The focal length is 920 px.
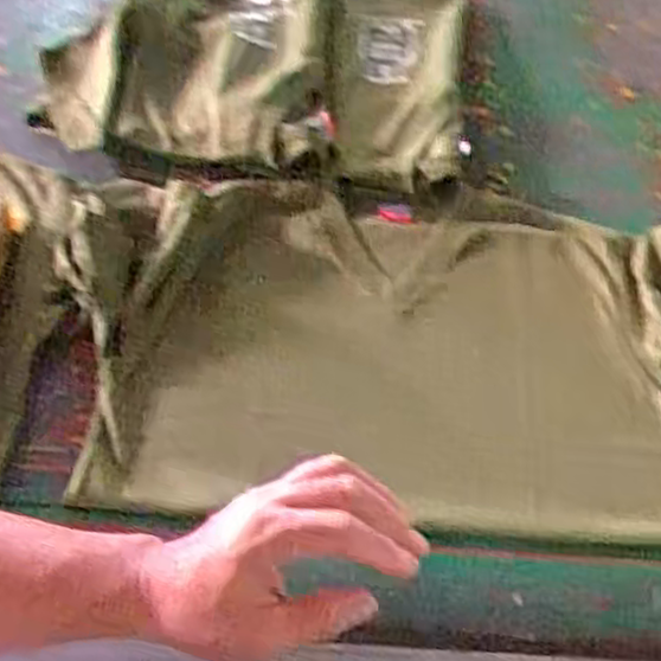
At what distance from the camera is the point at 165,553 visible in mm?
505

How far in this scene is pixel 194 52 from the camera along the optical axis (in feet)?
3.168

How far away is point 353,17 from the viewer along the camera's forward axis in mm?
1063

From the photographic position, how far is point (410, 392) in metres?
0.781

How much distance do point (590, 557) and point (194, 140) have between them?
54.5 centimetres

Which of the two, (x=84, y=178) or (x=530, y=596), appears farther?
(x=84, y=178)

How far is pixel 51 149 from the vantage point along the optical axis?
3.000ft

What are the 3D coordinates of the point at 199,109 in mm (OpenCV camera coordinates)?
(-131, -222, 931)

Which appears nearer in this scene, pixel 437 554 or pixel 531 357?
pixel 437 554

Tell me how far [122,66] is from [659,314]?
59.6 centimetres

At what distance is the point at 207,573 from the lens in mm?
492

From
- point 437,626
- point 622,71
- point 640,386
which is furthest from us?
point 622,71

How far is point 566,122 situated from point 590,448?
420 millimetres

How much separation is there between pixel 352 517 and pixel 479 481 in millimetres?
238

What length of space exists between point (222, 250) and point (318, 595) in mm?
406

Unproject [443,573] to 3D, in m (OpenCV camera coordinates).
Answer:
(0.082, 0.176, 0.659)

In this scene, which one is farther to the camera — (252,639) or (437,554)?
(437,554)

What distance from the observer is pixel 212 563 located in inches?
19.39

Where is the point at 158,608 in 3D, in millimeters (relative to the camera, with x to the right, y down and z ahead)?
(-93, 150, 495)

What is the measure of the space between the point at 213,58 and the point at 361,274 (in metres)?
0.298

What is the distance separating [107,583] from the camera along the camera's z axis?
0.505m

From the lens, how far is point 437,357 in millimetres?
800

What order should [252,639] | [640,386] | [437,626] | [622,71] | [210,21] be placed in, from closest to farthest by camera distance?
[252,639], [437,626], [640,386], [210,21], [622,71]
